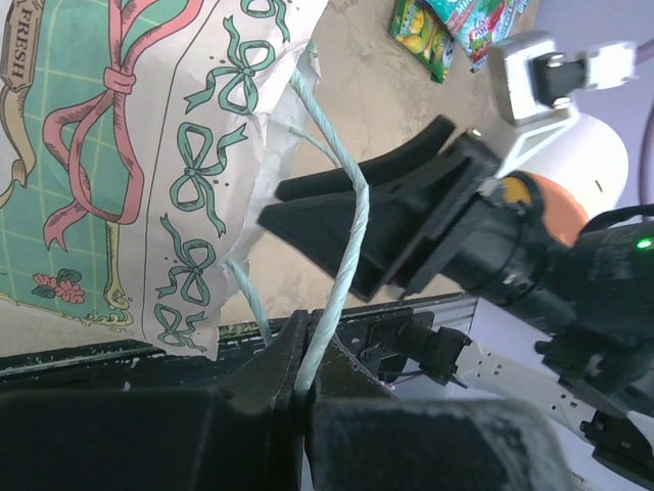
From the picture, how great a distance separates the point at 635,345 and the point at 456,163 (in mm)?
145

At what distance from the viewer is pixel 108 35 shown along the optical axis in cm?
11.0

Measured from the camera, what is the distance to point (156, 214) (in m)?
0.124

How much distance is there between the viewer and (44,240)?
130mm

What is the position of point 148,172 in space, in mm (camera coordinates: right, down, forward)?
(-55, -23, 119)

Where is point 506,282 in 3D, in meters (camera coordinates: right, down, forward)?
(0.100, 0.019, 0.227)

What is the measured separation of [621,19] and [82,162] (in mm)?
977

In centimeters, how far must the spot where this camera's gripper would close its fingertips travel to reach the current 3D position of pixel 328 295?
43.6

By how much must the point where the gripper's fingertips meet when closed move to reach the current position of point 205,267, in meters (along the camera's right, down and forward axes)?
(-0.034, -0.019, -0.014)

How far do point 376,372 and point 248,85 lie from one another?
0.672 metres

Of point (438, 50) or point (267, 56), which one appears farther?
point (438, 50)

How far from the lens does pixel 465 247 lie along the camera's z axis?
0.218 metres

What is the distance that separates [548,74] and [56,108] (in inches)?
7.46

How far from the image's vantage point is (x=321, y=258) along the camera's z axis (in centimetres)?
23.4

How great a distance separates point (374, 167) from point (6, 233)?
7.35 inches

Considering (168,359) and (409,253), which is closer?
(409,253)

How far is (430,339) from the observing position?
0.681m

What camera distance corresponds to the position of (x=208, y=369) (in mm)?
464

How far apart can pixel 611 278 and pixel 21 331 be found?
420 mm

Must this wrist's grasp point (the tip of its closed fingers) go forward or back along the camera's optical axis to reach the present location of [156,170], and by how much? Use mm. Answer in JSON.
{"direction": "back", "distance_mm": 29}

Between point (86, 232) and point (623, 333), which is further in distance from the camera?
point (623, 333)

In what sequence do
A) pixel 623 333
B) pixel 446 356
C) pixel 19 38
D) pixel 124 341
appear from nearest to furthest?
pixel 19 38
pixel 623 333
pixel 124 341
pixel 446 356

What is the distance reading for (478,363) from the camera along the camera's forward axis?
0.590 meters

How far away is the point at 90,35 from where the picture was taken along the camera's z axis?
109mm

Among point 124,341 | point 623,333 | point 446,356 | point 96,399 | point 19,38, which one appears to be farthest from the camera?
point 446,356

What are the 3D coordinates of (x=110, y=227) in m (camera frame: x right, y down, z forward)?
(-0.071, -0.007, 0.127)

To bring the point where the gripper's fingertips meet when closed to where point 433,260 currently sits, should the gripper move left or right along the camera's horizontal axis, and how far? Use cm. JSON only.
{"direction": "right", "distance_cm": 6.2}
